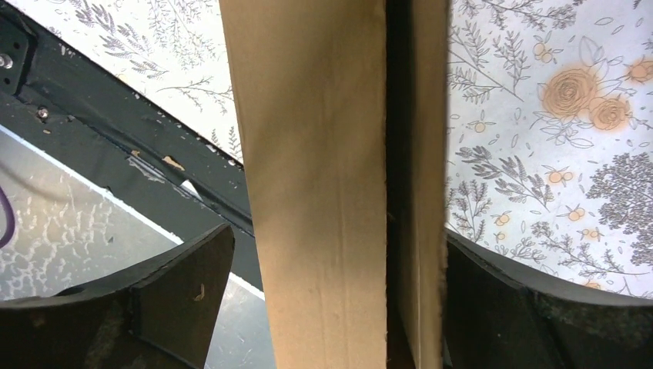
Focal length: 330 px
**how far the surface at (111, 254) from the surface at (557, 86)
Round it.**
0.51 metres

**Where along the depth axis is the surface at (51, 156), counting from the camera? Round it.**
0.36 metres

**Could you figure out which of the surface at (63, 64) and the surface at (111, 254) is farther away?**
the surface at (111, 254)

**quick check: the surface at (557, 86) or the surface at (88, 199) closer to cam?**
the surface at (557, 86)

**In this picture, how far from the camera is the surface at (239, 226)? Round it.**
0.37 metres

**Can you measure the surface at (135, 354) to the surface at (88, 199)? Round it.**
0.38 metres

